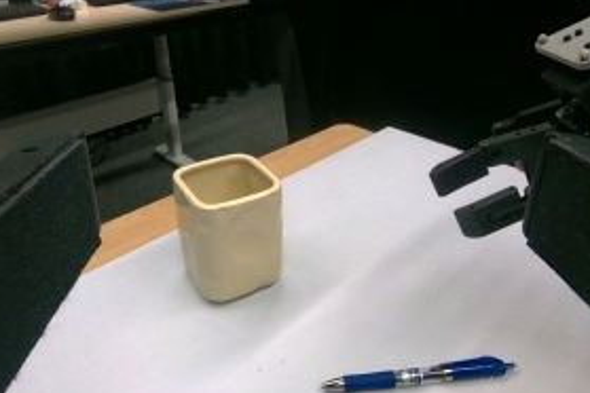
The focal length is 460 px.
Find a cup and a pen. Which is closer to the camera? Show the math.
Cup: pixel (227, 189), depth ~ 45.1 cm
Pen: pixel (483, 366), depth ~ 34.0 cm
Compare the depths: 34.0 < 45.1
Closer: pen
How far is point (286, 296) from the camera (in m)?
0.425
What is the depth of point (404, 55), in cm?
149.2
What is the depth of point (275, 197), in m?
0.387
